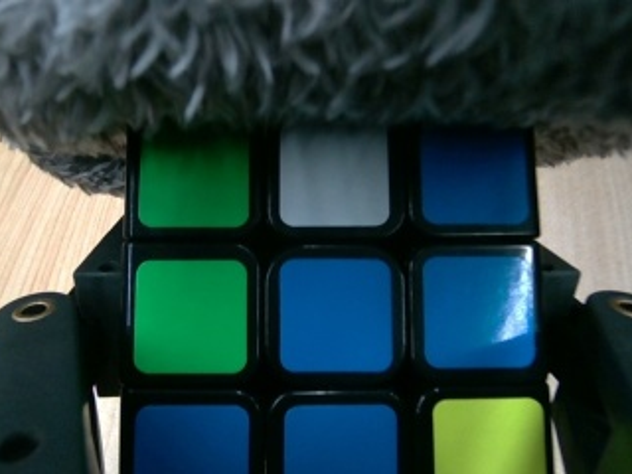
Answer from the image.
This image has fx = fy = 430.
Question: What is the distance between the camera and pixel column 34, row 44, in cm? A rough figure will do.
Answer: The depth is 6cm.

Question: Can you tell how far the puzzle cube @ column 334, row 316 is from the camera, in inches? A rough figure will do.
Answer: Somewhere near 3in.

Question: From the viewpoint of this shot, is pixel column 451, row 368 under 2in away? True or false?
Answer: false

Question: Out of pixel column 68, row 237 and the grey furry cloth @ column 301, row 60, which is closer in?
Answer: the grey furry cloth @ column 301, row 60

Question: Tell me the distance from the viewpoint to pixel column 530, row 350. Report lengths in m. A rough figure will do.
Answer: Close to 0.07m.

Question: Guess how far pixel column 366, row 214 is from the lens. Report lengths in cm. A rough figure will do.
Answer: 7cm from the camera.

